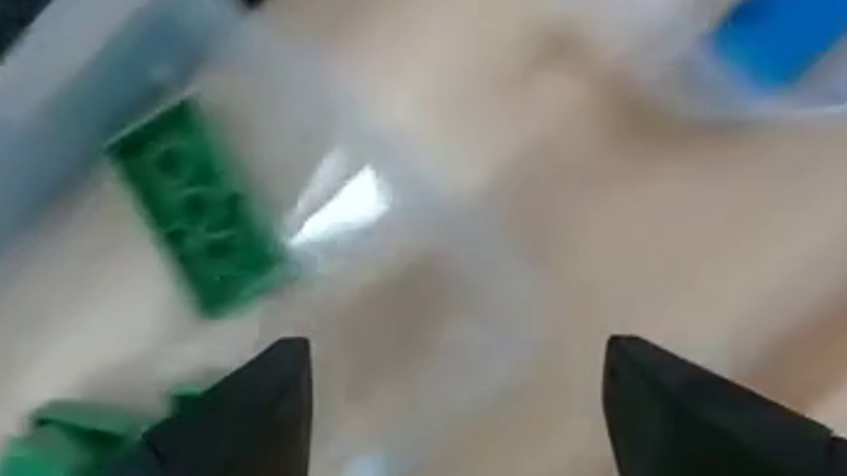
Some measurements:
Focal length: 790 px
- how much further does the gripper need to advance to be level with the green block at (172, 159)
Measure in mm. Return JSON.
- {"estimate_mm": 141}
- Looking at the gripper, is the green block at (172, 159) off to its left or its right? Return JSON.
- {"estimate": "left"}
